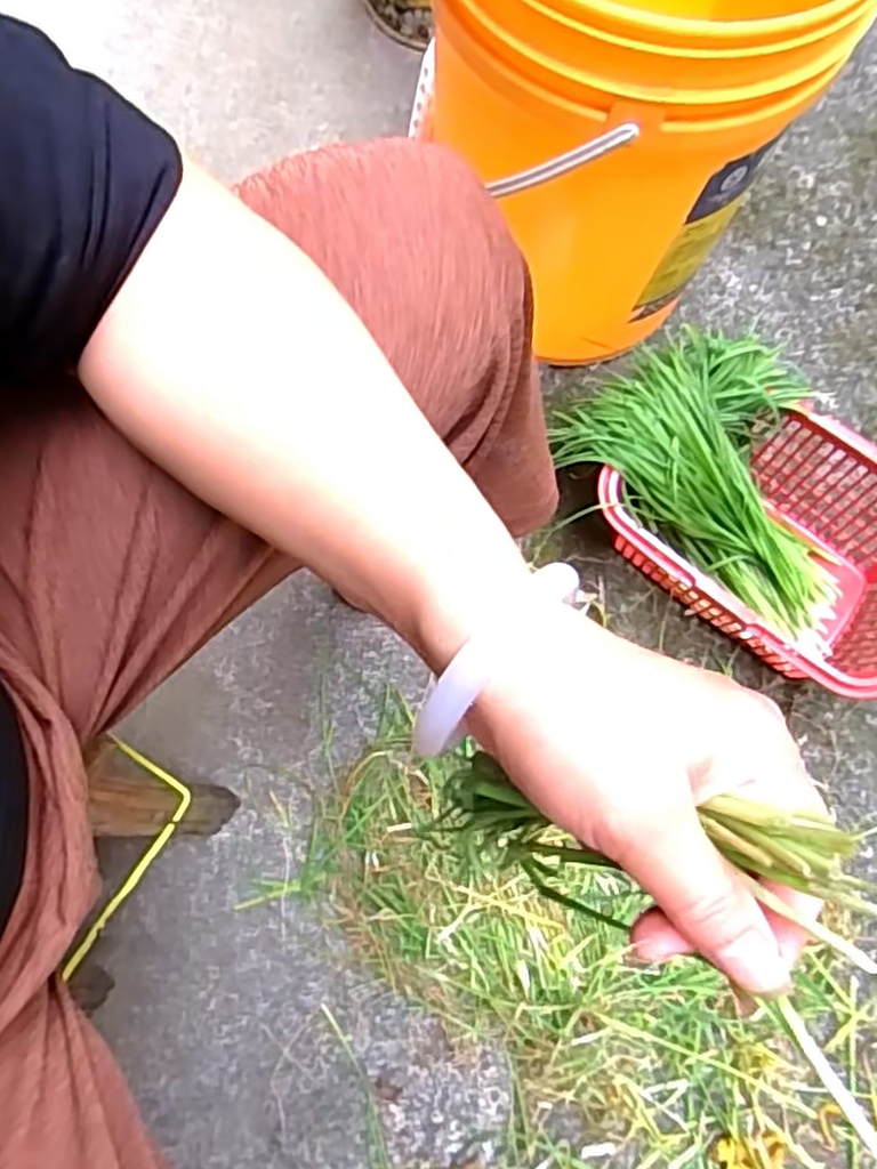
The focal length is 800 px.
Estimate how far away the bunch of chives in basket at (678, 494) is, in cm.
69.6
